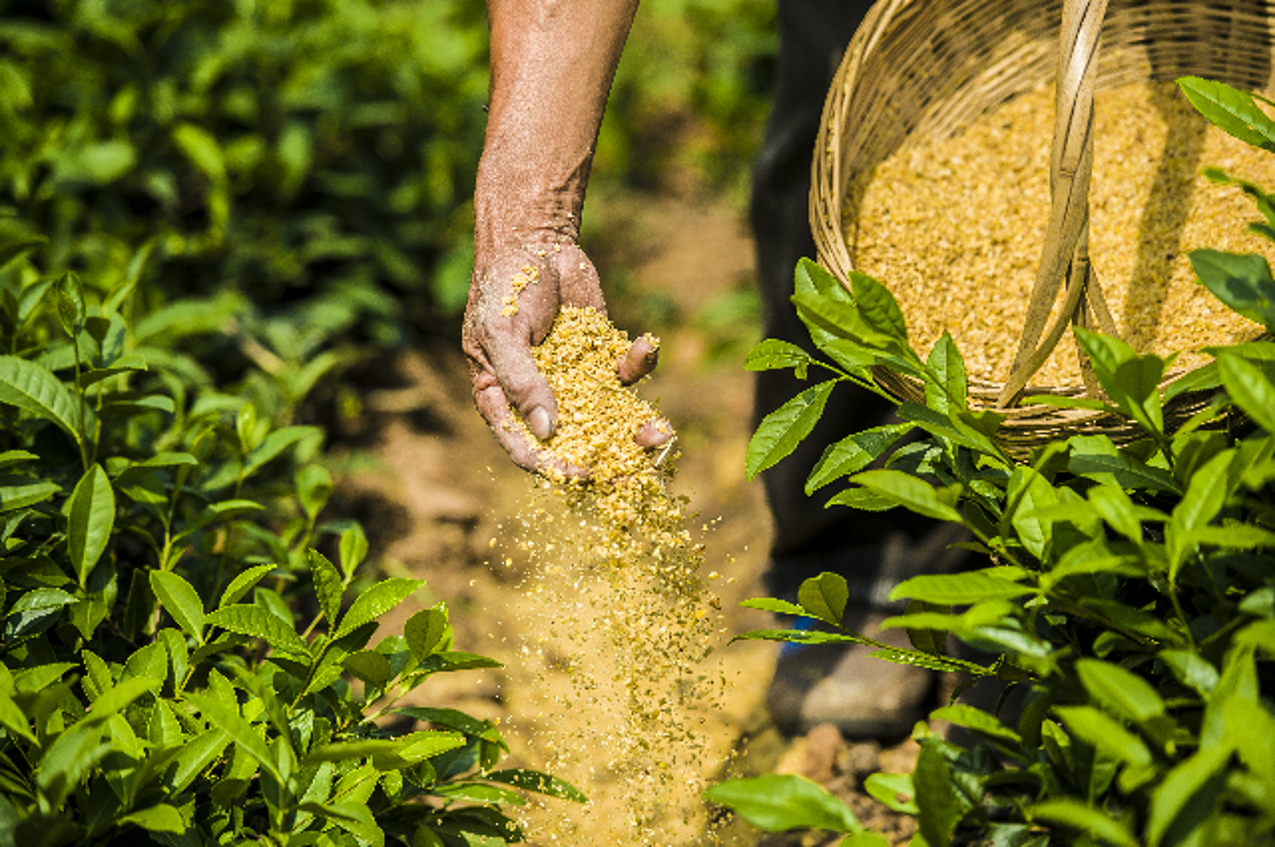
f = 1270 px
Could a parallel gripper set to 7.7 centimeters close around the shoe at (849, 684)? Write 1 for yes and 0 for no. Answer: 0
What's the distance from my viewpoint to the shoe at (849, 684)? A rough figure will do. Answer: Approximately 39 inches.
